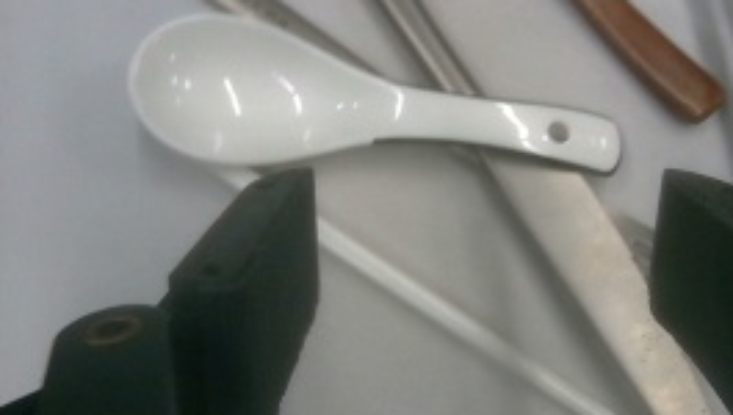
**Question:** Could you work out the distance between the white chopstick located at (468,327) and the white ceramic spoon located at (330,98)?
**Answer:** 75 millimeters

**Question:** The white chopstick located at (468,327) is less than 100 millimeters from camera, true? Yes or no?
**Answer:** No

**Question:** What distance separates the spot at (12,78) from the camera?
**Answer:** 191 millimeters

**Question:** From the camera, how far is the spot at (100,17)?
**Answer:** 192 millimeters

**Question:** From the viewpoint of this shot, is the spot at (598,15) under 90 millimeters away? Yes or no?
**Answer:** No

**Question:** Estimate depth: the steel knife located at (565,222).
**Answer:** 157 millimeters

